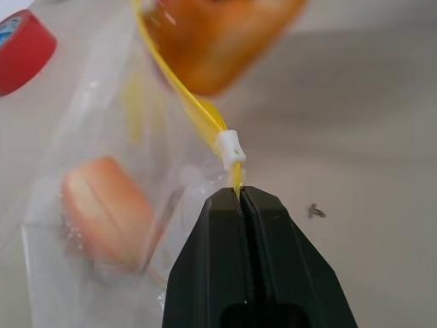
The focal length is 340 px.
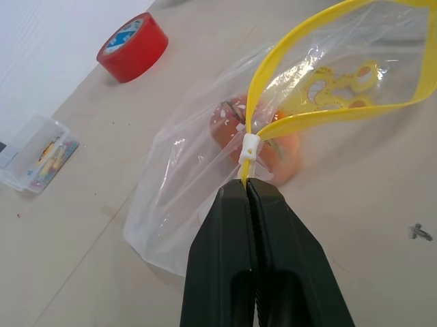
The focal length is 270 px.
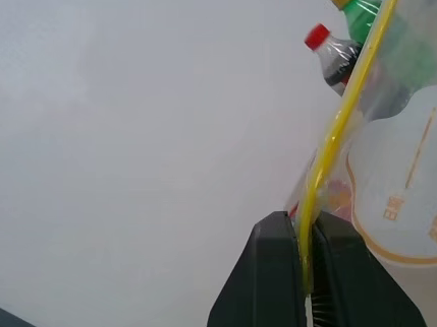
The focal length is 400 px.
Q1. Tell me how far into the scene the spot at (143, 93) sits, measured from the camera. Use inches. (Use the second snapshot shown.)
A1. The distance between the lens and the spot at (143, 93) is 14.4 inches.

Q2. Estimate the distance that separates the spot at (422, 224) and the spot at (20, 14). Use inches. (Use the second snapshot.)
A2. The straight-line distance between the spot at (422, 224) and the spot at (20, 14) is 30.6 inches.

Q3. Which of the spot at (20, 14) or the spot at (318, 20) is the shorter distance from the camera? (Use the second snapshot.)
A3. Of the two, the spot at (20, 14) and the spot at (318, 20), the one nearest the camera is the spot at (318, 20).

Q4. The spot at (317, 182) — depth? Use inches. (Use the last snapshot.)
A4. Seen from the camera, the spot at (317, 182) lies at a depth of 3.6 inches.

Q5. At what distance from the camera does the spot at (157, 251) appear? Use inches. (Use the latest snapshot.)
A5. The spot at (157, 251) sits 28.2 inches from the camera.

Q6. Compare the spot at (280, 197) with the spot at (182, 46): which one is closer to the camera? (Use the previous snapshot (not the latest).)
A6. Of the spot at (280, 197) and the spot at (182, 46), the one in front from the camera's view is the spot at (280, 197).

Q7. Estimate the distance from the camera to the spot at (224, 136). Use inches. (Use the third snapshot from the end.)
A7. Relative to the camera, the spot at (224, 136) sits at a depth of 4.5 inches.

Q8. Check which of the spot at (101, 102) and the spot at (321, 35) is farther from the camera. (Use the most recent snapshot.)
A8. Given the spot at (101, 102) and the spot at (321, 35), the farther one from the lens is the spot at (101, 102).

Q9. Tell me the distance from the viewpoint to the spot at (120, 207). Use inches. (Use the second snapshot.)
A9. Along the camera's viewing axis, the spot at (120, 207) is 9.8 inches out.

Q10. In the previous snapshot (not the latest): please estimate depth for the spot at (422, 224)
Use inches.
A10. The distance between the lens and the spot at (422, 224) is 4.8 inches.

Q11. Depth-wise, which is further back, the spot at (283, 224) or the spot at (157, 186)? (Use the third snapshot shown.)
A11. When the spot at (283, 224) and the spot at (157, 186) are compared by camera distance, the farther is the spot at (157, 186).

